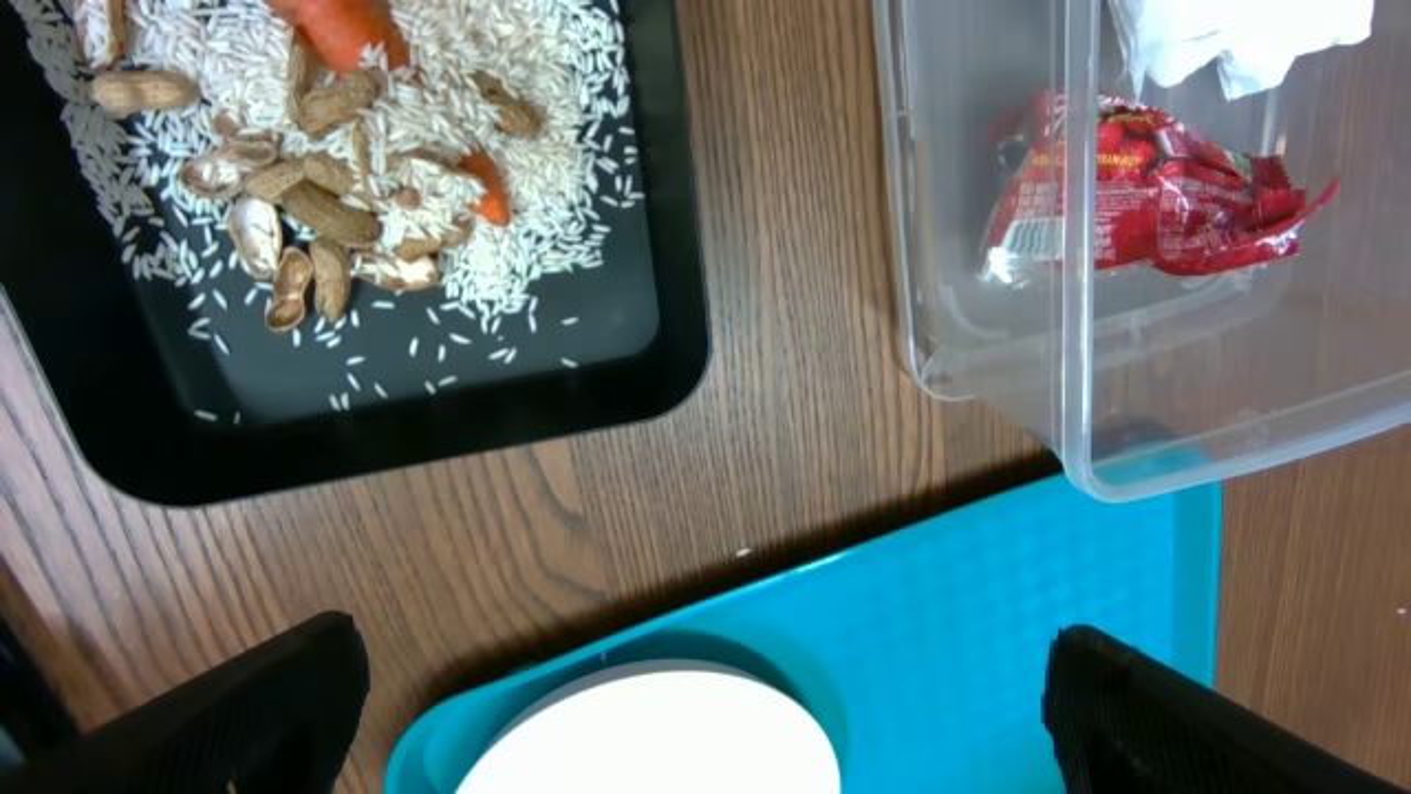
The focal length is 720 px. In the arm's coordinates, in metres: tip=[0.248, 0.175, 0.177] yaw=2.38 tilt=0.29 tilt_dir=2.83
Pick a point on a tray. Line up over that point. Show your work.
Tray: pixel (203, 426)
Where the gripper would land: (578, 331)
Error right in the picture: about -0.129 m
Error up in the picture: about -0.028 m
Picture right, in the arm's axes = (cos(yaw), sin(yaw)) = (cos(2.38), sin(2.38)) = (-0.724, 0.690)
Picture up, in the arm's axes = (-sin(yaw), cos(yaw)) = (-0.690, -0.724)
Move = error right * picture right + error up * picture up = -0.129 * (-0.724, 0.690) + (-0.028) * (-0.690, -0.724) = (0.113, -0.069) m
Target = tip + move = (0.248, 0.175) + (0.113, -0.069) = (0.361, 0.106) m
Distance to move = sqrt(0.113^2 + (-0.069)^2) = 0.132 m
Lined up already (within 0.02 m)? 0.132 >= 0.02, so no
